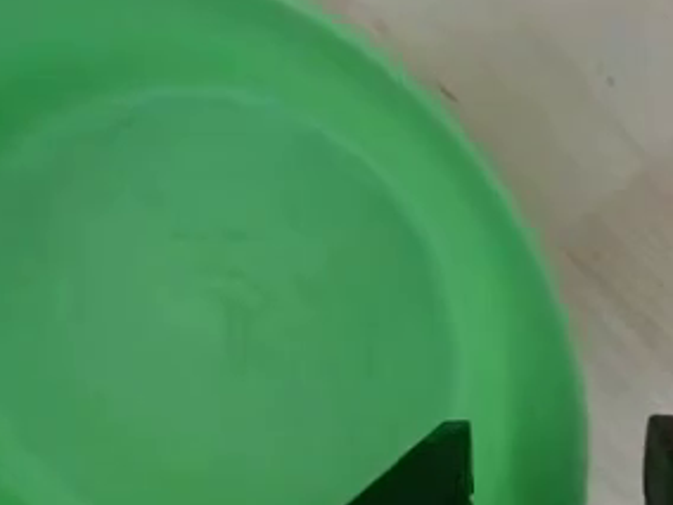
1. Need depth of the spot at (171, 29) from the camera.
Roughly 11.6 centimetres.
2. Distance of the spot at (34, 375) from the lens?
Roughly 14.2 centimetres.
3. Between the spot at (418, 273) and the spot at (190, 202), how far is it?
Roughly 3.8 centimetres.
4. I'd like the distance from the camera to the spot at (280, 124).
Roughly 12.6 centimetres.
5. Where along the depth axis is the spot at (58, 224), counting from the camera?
Roughly 13.6 centimetres.
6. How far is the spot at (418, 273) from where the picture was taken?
Roughly 12.6 centimetres.
